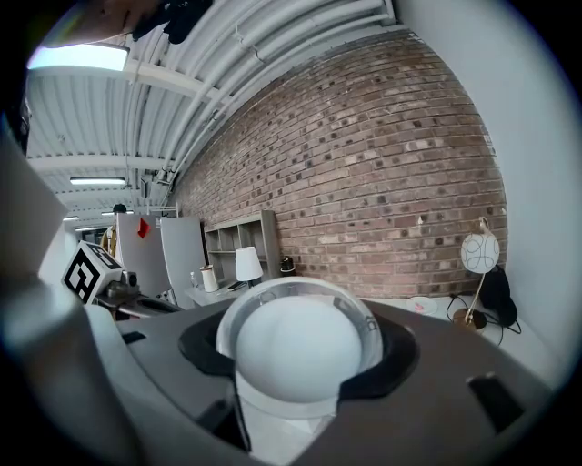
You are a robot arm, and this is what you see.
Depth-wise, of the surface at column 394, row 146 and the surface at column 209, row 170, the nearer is the surface at column 394, row 146.
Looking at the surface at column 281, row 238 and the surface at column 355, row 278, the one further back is the surface at column 281, row 238.
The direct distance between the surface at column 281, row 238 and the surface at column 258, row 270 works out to 29 cm.
